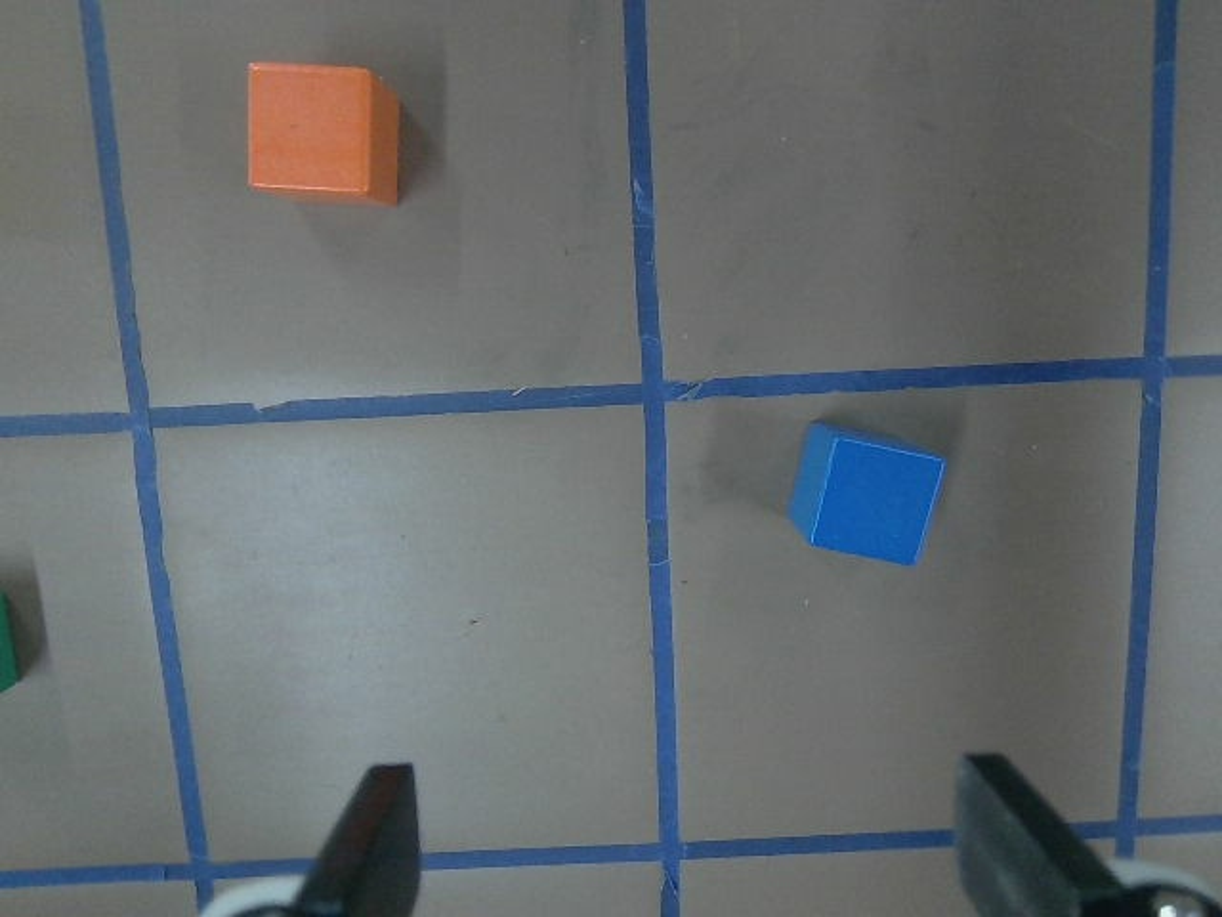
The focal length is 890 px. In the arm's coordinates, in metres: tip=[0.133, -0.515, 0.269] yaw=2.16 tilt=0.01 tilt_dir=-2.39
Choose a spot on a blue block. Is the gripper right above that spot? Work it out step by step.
Blue block: pixel (863, 488)
Going straight down, the gripper lands at: (642, 520)
Error right in the image ≈ 0.094 m
Error up in the image ≈ 0.020 m
Image right, in the arm's axes = (cos(yaw), sin(yaw)) = (cos(2.16), sin(2.16)) = (-0.556, 0.831)
Image up, in the arm's axes = (-sin(yaw), cos(yaw)) = (-0.831, -0.556)
Move = error right * image right + error up * image up = 0.094 * (-0.556, 0.831) + 0.020 * (-0.831, -0.556) = (-0.069, 0.067) m
Target = tip + move = (0.133, -0.515) + (-0.069, 0.067) = (0.064, -0.448) m
Length of the move = sqrt((-0.069)^2 + 0.067^2) = 0.096 m
Lined up (within 0.02 m)? 0.096 >= 0.02, so no
